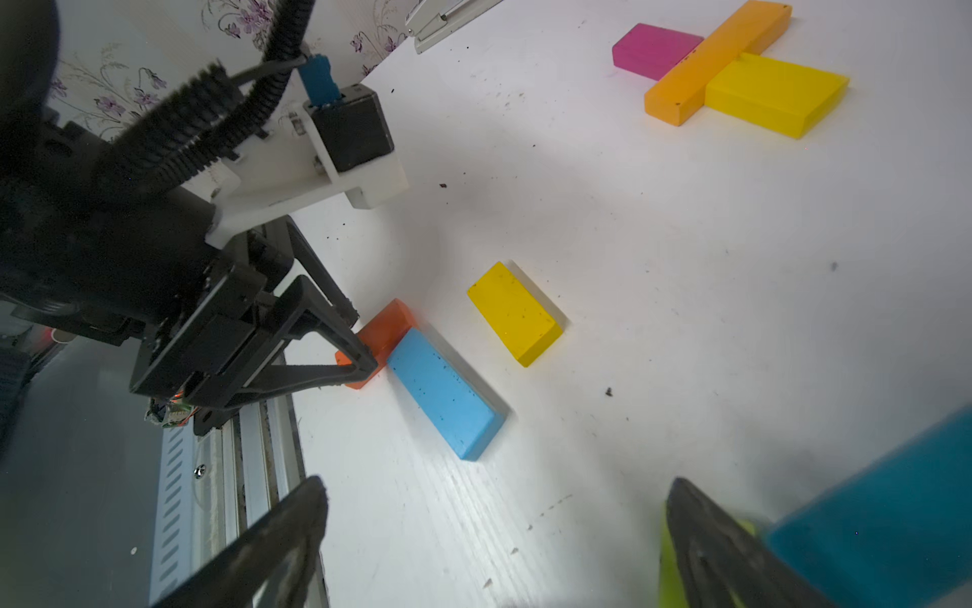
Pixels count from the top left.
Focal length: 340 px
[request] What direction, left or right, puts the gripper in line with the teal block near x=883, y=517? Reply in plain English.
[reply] To center on the teal block near x=883, y=517, the arm must translate right.
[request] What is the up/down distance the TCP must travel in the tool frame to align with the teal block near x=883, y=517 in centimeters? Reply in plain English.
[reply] Seen from the wrist camera, the teal block near x=883, y=517 sits off the gripper axis vertically, at 2.0 centimeters down.
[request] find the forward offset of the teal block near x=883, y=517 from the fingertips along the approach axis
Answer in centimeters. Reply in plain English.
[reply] The remaining forward travel before the fingers are even with the teal block near x=883, y=517 is 0.8 centimeters.
